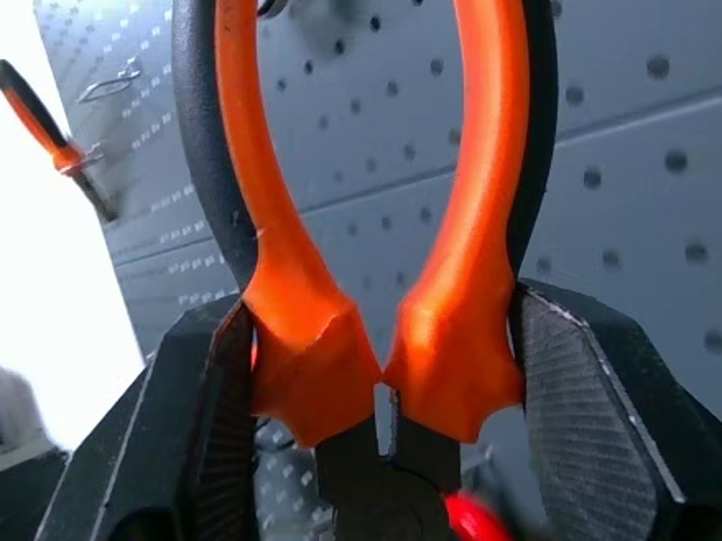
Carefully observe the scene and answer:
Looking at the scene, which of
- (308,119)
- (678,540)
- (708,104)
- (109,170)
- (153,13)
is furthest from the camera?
(109,170)

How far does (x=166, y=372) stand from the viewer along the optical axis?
72 mm

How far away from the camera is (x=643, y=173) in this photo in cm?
18.3

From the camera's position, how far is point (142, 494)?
0.060m

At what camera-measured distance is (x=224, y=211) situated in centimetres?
8.5

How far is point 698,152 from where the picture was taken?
0.170 meters

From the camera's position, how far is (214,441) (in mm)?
68

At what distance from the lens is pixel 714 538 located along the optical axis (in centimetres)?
6.2

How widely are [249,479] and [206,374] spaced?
21mm

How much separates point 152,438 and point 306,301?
29 millimetres

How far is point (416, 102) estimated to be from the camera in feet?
0.782

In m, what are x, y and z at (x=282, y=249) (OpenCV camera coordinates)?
(-0.011, -0.003, 0.086)

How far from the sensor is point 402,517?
0.093 metres

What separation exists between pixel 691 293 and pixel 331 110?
0.157m

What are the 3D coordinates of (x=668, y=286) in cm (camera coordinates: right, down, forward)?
(8.7, 0.5, 18.9)

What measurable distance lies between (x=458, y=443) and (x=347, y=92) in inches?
7.80

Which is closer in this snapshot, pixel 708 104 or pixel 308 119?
pixel 708 104

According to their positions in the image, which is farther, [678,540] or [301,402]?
[301,402]

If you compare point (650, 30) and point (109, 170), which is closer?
point (650, 30)

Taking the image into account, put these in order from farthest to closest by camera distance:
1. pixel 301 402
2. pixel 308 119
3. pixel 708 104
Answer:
pixel 308 119 > pixel 708 104 > pixel 301 402

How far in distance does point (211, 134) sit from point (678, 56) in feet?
0.443

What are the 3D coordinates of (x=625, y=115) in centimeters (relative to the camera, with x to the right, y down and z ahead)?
(7.2, -4.2, 18.1)

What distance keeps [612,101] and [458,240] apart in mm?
117
